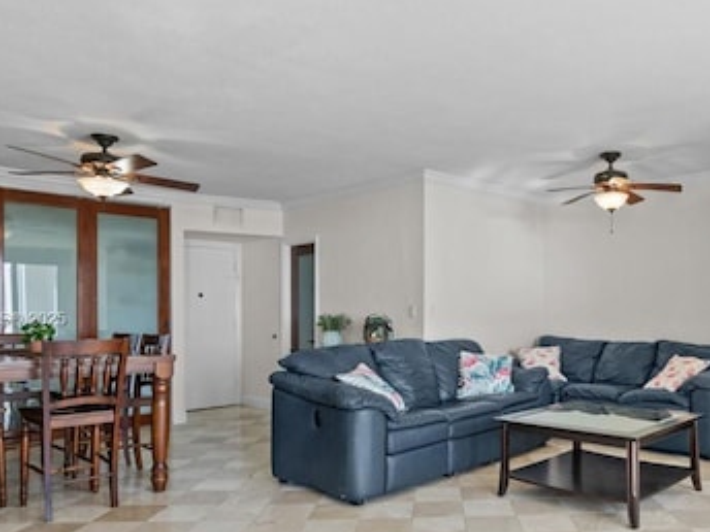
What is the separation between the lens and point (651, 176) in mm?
5759

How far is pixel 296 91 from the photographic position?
12.9ft

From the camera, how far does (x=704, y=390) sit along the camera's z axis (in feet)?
14.7

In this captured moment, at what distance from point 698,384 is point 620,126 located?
7.16 ft

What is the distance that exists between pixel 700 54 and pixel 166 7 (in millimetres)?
2571

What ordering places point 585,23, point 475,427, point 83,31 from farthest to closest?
point 475,427 > point 83,31 > point 585,23

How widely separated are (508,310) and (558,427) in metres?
3.03

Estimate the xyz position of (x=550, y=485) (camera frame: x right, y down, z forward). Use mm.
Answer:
(1212, 1367, 3552)

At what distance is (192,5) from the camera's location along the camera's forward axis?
2.92 meters

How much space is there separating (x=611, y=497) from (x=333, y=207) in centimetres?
457

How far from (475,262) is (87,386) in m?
3.64

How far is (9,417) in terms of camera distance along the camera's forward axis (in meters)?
6.33

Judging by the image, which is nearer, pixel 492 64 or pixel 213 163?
pixel 492 64

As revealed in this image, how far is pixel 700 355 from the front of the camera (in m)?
5.15

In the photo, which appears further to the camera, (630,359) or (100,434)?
(630,359)

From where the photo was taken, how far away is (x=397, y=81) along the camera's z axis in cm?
367

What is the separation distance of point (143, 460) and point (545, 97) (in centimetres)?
435

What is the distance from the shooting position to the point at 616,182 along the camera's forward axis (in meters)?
4.65

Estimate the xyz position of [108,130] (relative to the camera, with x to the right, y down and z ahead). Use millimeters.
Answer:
(-1713, -949, 4960)

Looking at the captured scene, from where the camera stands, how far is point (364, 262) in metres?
6.51

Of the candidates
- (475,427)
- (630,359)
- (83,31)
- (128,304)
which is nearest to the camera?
(83,31)

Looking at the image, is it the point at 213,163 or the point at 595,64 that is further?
the point at 213,163

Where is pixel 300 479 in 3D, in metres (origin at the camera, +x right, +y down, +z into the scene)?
(-0.35, 1.46, 4.19)
